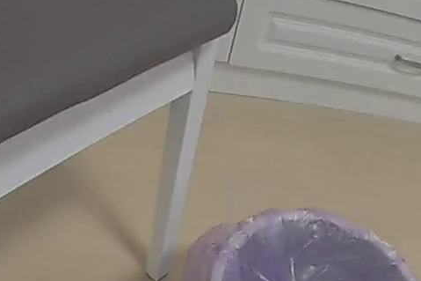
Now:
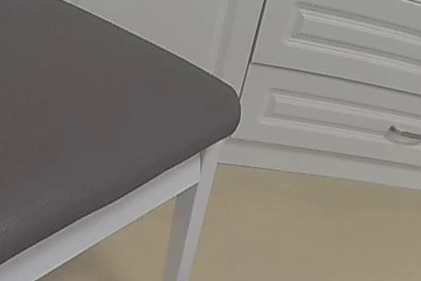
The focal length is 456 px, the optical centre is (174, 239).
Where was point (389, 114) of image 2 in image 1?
[395, 41]
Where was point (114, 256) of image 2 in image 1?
[107, 184]
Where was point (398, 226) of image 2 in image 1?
[402, 159]
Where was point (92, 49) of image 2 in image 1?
out of view
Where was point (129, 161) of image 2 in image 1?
[113, 52]
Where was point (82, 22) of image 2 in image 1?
out of view
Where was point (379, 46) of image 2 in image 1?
out of view
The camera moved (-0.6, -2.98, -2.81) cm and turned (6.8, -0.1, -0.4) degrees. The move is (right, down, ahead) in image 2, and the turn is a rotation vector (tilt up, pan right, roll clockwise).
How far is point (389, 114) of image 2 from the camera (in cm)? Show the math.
Same point in image 1: (395, 41)
Lens distortion: too large to triangulate
Depth by eye: about 89.8 cm
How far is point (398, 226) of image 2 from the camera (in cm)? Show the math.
Same point in image 1: (402, 159)
Lens distortion: too large to triangulate
Depth by eye: about 97.3 cm
